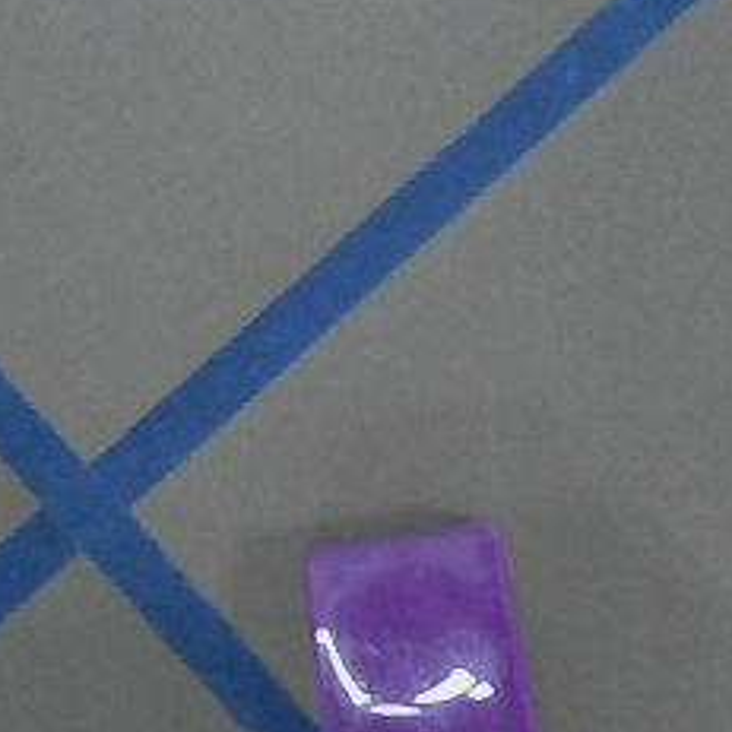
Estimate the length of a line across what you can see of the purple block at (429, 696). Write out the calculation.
Real span ≈ 3.2 cm
Opposite edges: (322, 715), (528, 679)
Apparent span = √((528 − 322)² + (715 − 679)²) = 209 px
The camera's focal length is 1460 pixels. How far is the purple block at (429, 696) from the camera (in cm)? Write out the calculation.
Distance = focal length × real span / apparent span = 1460 × 3.2 / 209 = 22.4 cm
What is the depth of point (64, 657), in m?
0.243
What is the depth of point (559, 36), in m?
0.245
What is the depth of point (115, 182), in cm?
24.4
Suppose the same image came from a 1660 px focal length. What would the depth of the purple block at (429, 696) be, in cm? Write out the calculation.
Distance = focal length × real span / apparent span = 1660 × 3.2 / 209 = 25.4 cm
